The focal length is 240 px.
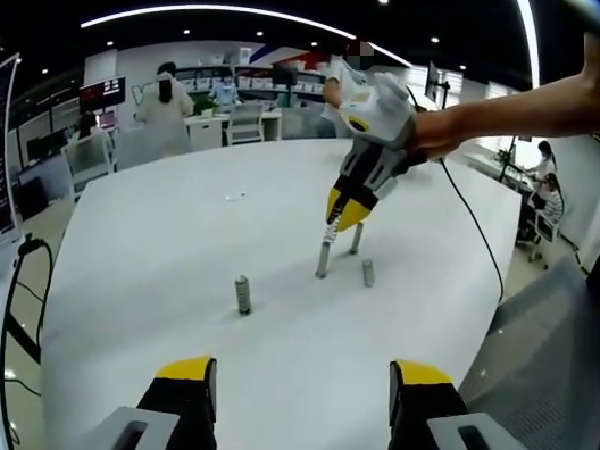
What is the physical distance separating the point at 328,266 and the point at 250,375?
8.39 inches

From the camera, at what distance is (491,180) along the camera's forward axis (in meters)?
1.378

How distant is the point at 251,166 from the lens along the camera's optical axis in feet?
2.709

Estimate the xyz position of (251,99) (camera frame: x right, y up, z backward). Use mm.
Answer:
(-1161, 3047, -5148)

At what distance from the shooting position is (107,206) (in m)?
0.530

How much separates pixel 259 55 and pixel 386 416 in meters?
6.572

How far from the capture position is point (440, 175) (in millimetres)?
1051

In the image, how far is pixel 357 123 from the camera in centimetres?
25.2

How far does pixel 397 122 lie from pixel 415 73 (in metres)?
6.666

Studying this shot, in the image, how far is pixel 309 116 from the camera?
2.987 m

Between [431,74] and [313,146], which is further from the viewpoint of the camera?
[431,74]

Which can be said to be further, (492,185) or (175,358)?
(492,185)

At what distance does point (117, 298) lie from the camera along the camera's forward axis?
27.0 cm

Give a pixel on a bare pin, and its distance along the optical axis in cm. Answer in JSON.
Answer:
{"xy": [324, 260], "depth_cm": 33.7}

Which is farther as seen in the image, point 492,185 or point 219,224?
point 492,185

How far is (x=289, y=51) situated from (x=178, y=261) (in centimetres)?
660.8

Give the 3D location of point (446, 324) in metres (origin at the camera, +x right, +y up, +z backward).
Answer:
(0.210, -0.137, -0.275)

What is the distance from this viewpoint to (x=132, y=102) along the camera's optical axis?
3838 mm
